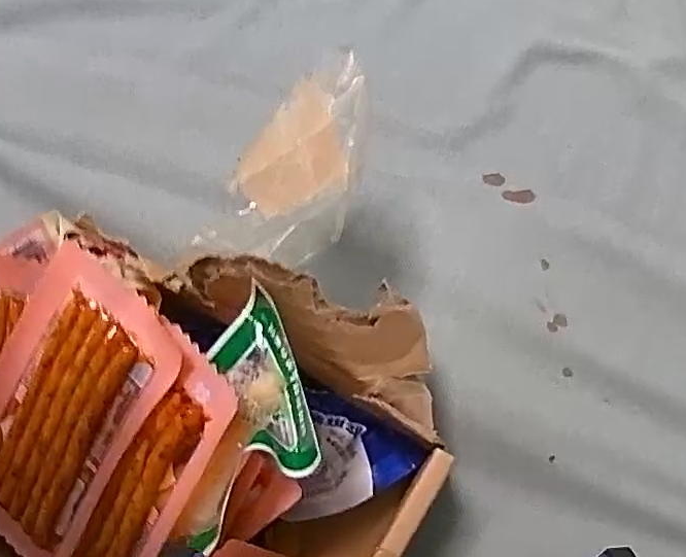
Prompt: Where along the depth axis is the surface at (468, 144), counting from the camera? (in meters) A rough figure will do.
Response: The camera is 0.35 m from the surface at (468, 144).

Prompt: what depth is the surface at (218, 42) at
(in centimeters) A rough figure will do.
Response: The surface at (218, 42) sits about 38 cm away.

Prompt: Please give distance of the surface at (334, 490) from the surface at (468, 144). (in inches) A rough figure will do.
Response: Best guess: 8 in.

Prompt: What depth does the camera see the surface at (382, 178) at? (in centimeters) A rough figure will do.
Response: Close to 34 cm.

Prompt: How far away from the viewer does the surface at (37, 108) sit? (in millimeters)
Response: Roughly 376 mm from the viewpoint.

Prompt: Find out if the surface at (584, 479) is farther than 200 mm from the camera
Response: Yes.

